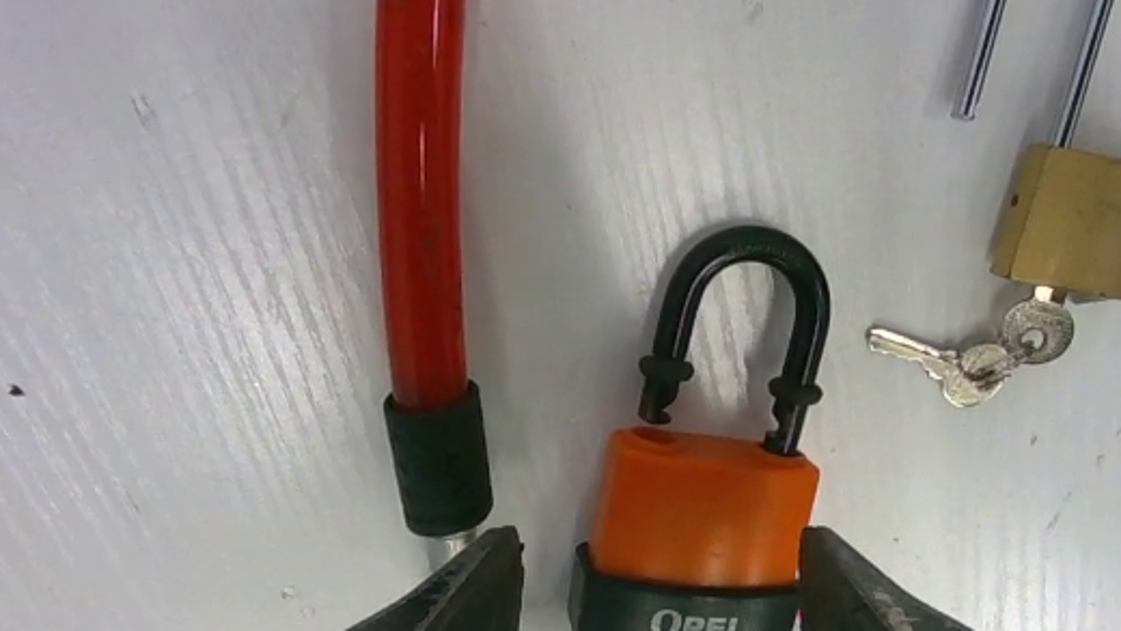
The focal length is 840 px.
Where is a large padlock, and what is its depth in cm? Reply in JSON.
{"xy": [684, 578], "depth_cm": 16.1}
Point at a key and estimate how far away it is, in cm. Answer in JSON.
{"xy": [975, 373], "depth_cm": 18.1}
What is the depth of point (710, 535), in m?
0.159
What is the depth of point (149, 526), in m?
0.156
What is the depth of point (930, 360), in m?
0.178
